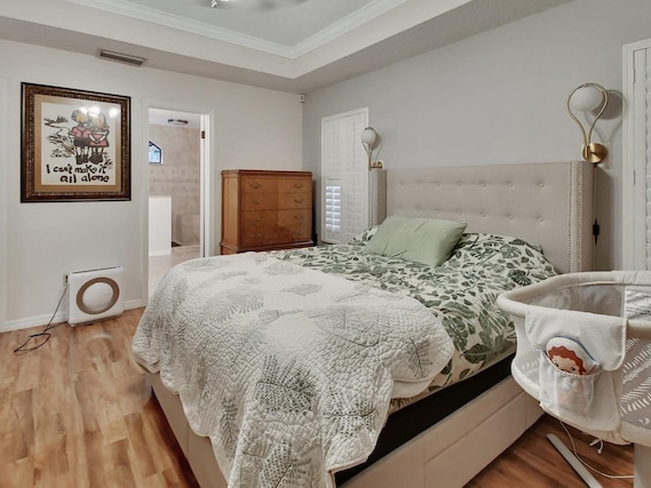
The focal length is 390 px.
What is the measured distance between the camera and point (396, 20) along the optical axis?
117 inches

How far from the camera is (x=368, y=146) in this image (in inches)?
152

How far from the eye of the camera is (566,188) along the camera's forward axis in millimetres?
2347

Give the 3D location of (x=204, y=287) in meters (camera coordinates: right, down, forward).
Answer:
(-0.57, 0.21, 1.86)

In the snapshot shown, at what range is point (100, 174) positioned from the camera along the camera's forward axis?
3682 millimetres

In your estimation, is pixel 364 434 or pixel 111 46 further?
pixel 111 46

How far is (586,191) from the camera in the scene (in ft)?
7.50

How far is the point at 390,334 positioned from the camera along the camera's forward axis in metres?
1.31

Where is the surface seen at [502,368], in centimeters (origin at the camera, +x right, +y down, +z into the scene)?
(84, 59, 185)

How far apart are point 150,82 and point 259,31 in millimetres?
1183

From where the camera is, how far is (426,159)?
3361mm

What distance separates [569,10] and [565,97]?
0.53 metres

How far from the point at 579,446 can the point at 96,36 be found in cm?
412

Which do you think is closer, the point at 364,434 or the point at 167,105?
the point at 364,434

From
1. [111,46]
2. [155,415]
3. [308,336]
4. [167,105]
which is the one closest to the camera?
[308,336]

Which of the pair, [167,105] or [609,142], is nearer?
[609,142]

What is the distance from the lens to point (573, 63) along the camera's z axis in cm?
240

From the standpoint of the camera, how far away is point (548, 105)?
254 centimetres

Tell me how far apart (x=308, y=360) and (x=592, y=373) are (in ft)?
2.48

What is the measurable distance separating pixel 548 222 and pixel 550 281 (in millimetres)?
1130

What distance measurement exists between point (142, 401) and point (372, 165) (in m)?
2.76

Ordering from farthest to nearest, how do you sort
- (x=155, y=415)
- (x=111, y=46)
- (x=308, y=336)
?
1. (x=111, y=46)
2. (x=155, y=415)
3. (x=308, y=336)

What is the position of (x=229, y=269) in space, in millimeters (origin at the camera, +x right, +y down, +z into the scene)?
(-537, 141, 2208)
